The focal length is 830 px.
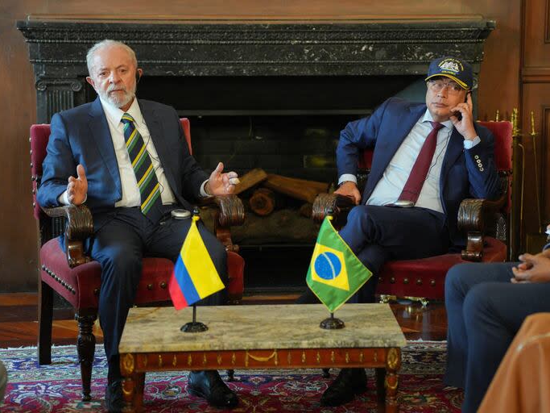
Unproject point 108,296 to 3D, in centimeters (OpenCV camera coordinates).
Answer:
(-56, 30, 277)

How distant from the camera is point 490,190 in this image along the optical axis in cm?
318

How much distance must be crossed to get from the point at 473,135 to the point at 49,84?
2.18 m

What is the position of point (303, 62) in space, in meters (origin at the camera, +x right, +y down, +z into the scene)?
(0.15, -0.75, 4.28)

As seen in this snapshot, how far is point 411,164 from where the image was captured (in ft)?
11.0

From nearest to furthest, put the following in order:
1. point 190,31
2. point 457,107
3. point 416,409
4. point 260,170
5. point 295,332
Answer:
1. point 295,332
2. point 416,409
3. point 457,107
4. point 190,31
5. point 260,170

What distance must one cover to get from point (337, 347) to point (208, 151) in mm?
3009

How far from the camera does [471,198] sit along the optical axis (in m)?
3.13

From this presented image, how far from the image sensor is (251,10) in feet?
14.2

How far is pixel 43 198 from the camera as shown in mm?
3050

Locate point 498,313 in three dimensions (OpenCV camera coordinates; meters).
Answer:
(0.61, 0.29, 2.28)

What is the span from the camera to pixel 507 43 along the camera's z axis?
446 cm

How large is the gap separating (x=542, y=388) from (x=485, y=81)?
116 inches

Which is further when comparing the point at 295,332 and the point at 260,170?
the point at 260,170

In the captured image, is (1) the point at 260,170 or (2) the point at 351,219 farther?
(1) the point at 260,170

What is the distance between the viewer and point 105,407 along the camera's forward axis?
2786 mm

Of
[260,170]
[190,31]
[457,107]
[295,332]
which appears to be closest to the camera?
[295,332]

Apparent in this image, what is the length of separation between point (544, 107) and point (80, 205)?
2771 mm

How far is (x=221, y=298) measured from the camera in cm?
289

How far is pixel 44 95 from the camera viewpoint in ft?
13.8

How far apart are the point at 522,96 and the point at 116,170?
245 cm

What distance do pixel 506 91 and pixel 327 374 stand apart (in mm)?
2138

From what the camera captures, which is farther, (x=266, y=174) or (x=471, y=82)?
(x=266, y=174)
